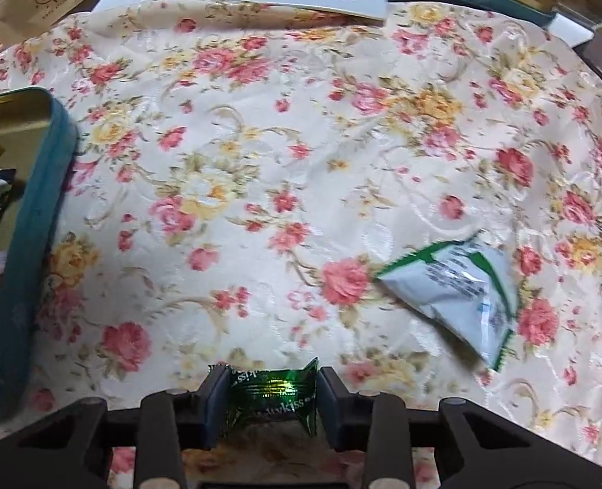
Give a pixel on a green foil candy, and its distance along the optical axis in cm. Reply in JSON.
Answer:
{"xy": [273, 399], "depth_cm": 12.7}

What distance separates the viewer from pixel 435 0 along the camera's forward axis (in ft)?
0.788

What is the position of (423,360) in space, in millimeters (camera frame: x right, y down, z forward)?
(55, 51, 164)

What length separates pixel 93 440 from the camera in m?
0.065

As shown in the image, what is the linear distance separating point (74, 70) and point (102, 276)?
169mm

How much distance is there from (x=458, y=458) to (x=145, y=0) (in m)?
0.316

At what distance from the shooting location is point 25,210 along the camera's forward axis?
0.518 feet

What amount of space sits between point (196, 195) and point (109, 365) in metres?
0.094

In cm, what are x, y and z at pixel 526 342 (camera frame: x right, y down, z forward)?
(11.3, 4.6, 16.8)

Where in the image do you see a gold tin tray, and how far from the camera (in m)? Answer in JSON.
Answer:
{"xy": [21, 262], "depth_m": 0.155}

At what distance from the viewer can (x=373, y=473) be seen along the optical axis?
0.194ft

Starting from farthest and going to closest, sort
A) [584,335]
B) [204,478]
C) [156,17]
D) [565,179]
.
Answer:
[156,17], [565,179], [584,335], [204,478]

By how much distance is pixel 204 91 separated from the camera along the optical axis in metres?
0.214

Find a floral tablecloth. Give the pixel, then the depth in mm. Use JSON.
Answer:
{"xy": [267, 157], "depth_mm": 202}

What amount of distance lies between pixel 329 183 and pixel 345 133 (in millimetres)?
32

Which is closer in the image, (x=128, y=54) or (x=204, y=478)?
(x=204, y=478)

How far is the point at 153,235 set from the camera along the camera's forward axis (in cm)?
18.6

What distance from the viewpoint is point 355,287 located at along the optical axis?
17.4 cm

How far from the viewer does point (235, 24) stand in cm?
23.9

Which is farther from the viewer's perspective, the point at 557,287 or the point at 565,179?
the point at 565,179
